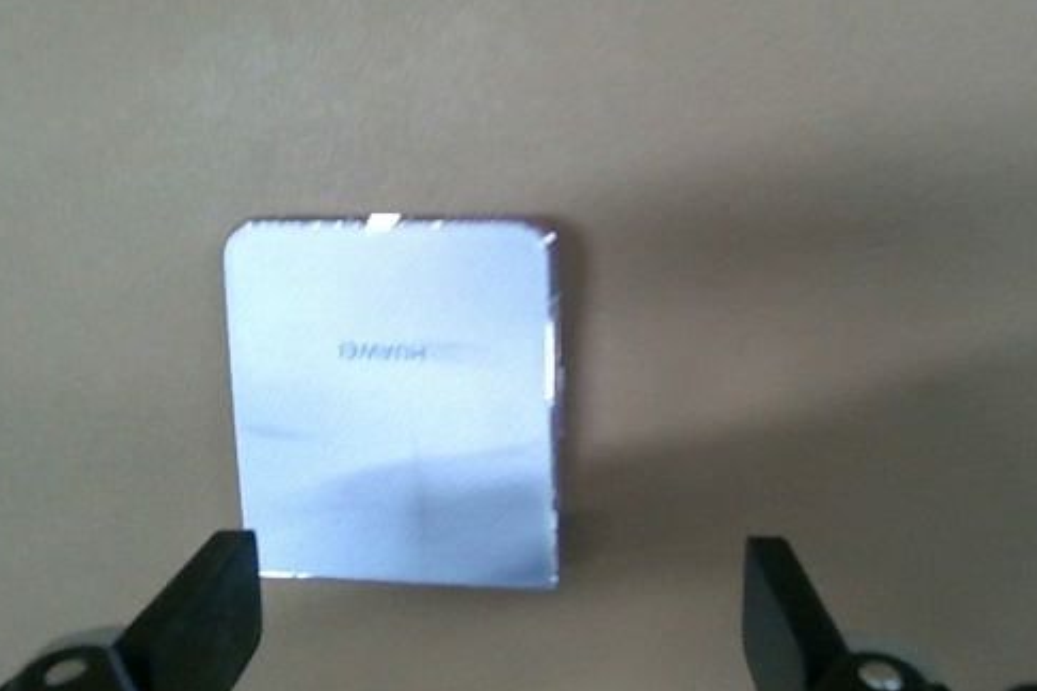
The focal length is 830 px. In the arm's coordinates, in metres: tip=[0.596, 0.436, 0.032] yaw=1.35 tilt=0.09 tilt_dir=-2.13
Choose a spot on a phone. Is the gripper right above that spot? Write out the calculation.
Phone: pixel (395, 338)
Spot straight below the gripper: (523, 512)
Offset right in the picture ≈ -0.028 m
Offset up in the picture ≈ 0.040 m
Picture right, in the arm's axes = (cos(yaw), sin(yaw)) = (cos(1.35), sin(1.35)) = (0.219, 0.976)
Picture up, in the arm's axes = (-sin(yaw), cos(yaw)) = (-0.976, 0.219)
Move = offset right · picture right + offset up · picture up = -0.028 · (0.219, 0.976) + 0.040 · (-0.976, 0.219) = (-0.045, -0.019) m
Goal = tip + move = (0.596, 0.436) + (-0.045, -0.019) = (0.551, 0.417) m
Distance to move = √((-0.045)² + (-0.019)²) = 0.049 m
Lined up (within 0.02 m)? 0.049 ≥ 0.02, so no
